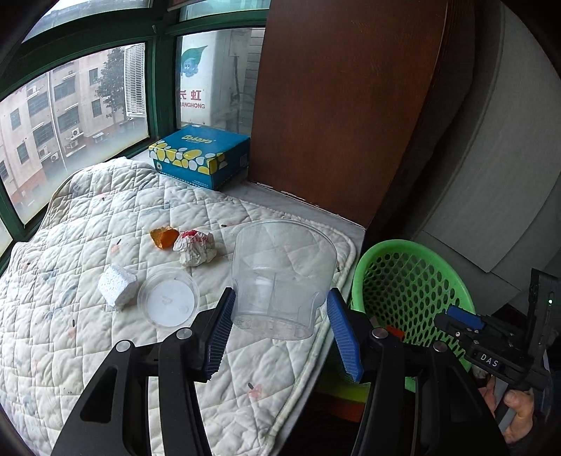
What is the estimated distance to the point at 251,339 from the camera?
0.850ft

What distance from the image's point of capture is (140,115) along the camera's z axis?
55.0 cm

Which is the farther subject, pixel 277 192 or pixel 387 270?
pixel 277 192

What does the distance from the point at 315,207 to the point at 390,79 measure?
0.31 metres

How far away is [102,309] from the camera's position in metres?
0.24

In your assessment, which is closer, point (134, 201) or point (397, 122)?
point (397, 122)

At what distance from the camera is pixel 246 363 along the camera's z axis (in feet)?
0.77

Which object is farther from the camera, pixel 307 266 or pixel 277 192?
pixel 277 192

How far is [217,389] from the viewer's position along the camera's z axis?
205 millimetres

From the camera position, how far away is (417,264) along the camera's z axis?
0.36 metres

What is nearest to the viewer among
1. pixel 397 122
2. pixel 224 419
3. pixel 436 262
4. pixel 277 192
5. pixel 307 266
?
pixel 307 266

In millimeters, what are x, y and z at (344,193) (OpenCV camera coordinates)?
(129, -92, 417)

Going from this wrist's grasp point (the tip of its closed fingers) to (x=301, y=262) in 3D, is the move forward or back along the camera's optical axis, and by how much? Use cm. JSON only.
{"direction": "back", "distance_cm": 2.7}

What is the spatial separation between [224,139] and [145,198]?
0.760 feet

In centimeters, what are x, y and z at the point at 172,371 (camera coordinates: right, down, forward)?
(-3.6, 4.4, 5.5)

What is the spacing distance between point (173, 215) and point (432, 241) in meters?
0.76

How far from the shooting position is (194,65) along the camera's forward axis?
65.8cm

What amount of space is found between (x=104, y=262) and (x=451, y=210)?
2.880 ft

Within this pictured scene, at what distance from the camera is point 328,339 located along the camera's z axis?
0.28 m

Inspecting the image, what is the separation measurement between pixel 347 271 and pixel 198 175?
36.2 cm

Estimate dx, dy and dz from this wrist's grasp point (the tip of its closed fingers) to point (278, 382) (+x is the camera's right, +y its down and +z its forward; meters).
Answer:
(-0.002, 0.142, 0.091)

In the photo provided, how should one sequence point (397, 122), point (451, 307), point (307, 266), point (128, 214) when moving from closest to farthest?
point (307, 266) < point (451, 307) < point (397, 122) < point (128, 214)

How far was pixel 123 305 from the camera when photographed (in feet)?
0.82

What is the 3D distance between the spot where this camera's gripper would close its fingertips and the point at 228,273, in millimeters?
207

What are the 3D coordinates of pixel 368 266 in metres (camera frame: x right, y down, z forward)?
(0.132, 0.041, 0.304)

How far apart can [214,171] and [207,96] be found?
0.62 m

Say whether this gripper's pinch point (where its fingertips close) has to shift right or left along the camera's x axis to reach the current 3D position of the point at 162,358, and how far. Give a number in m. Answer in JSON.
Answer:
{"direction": "left", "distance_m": 0.042}
